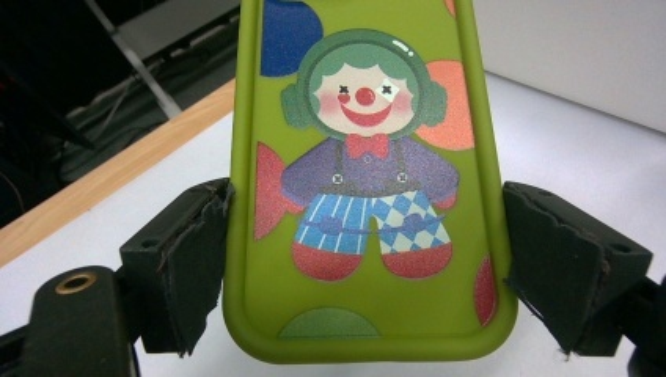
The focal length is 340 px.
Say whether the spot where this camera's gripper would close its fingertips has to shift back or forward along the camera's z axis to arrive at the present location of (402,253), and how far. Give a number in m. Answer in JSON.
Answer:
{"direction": "back", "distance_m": 0.031}

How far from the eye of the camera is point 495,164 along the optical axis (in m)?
0.09

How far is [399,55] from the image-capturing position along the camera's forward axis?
0.10 m

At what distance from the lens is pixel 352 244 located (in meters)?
0.08

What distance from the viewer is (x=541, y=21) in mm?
247

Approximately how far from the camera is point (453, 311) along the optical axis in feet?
0.27

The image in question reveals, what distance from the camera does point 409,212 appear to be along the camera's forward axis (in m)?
0.09

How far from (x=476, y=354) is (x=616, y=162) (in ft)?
0.76

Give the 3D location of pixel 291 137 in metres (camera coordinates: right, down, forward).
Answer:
(-0.011, -0.014, 0.090)

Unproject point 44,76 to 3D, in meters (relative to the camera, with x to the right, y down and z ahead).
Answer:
(-1.383, -0.541, 1.624)

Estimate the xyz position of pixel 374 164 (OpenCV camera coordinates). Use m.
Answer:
(0.011, -0.006, 0.088)

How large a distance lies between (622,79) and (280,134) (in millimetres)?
261

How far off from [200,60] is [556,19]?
195.9cm

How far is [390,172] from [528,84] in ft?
0.88

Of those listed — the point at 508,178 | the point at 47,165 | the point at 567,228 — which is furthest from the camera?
the point at 47,165

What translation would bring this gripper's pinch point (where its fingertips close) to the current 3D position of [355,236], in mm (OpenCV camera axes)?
(-4, 4, -30)

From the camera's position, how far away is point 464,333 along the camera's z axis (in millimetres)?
83

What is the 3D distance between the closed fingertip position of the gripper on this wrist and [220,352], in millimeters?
165

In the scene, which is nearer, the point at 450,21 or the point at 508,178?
the point at 450,21

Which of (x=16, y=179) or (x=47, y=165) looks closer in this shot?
(x=16, y=179)

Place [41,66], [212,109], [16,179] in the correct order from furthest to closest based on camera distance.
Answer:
[41,66], [16,179], [212,109]

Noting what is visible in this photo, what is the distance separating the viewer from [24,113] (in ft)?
4.78

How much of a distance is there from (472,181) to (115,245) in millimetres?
313

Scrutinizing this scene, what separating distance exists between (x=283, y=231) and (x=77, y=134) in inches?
62.93

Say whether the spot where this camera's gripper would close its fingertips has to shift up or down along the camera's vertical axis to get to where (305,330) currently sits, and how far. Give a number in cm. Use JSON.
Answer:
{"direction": "down", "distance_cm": 2.5}

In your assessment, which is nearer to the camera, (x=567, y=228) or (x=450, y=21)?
(x=567, y=228)

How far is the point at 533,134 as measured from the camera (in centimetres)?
26.5
